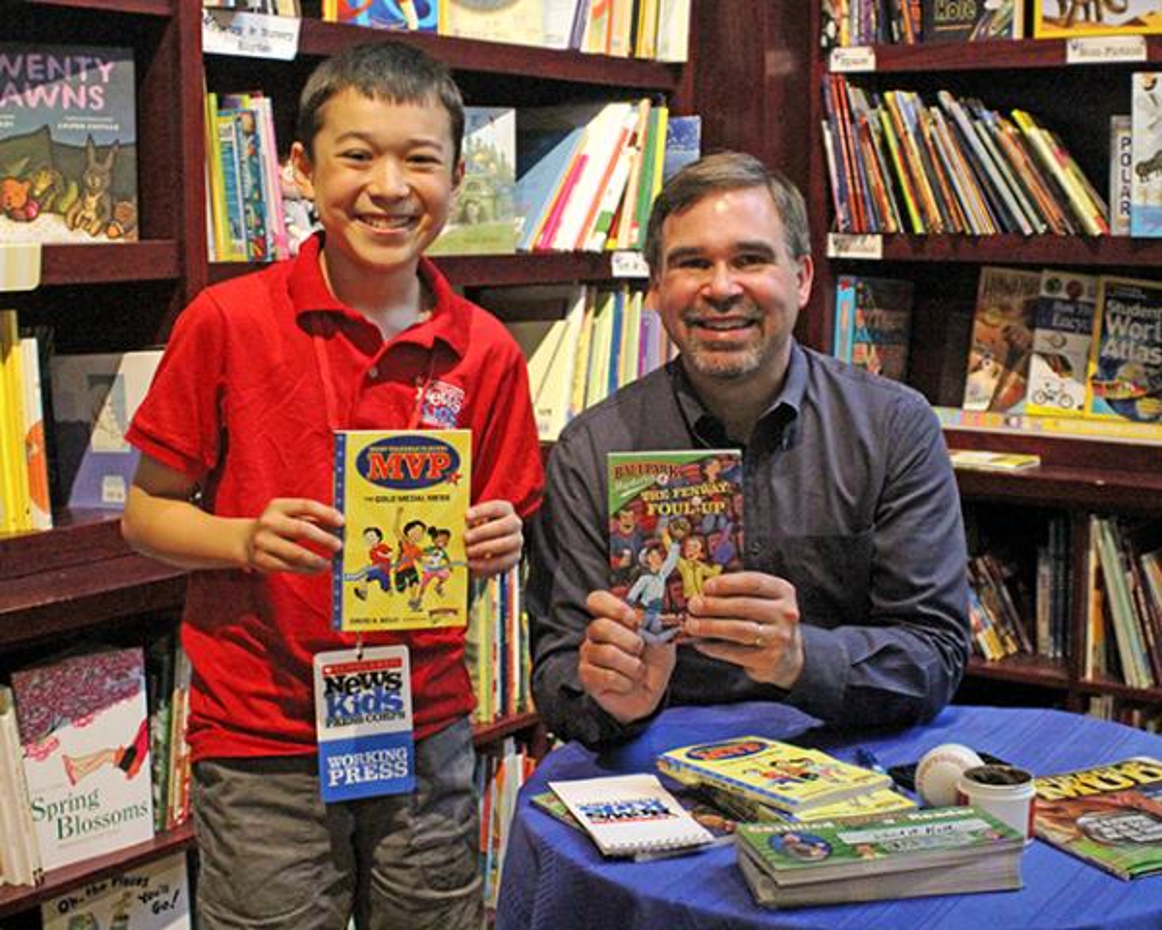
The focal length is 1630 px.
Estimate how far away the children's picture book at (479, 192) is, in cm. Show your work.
Edges: (475, 107), (475, 255)
Physical span ≈ 29.4 cm
Span in the image = 255 − 107 = 148 px
Depth = focal length × physical span / span in the image = 1630 × 29.4 / 148 = 323.8 cm
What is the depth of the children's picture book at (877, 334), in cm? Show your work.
Edges: (872, 277), (872, 372)
Physical span ≈ 23.1 cm
Span in the image = 372 − 277 = 95 px
Depth = focal length × physical span / span in the image = 1630 × 23.1 / 95 = 396.3 cm
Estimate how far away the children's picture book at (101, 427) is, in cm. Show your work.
Edges: (104, 353), (104, 512)
Physical span ≈ 25.9 cm
Span in the image = 512 − 353 = 159 px
Depth = focal length × physical span / span in the image = 1630 × 25.9 / 159 = 265.5 cm
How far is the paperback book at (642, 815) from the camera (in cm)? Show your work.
Edges: (549, 784), (713, 841)
Physical span ≈ 18.4 cm
Span in the image = √((713 − 549)² + (841 − 784)²) = 174 px
Depth = focal length × physical span / span in the image = 1630 × 18.4 / 174 = 172.4 cm
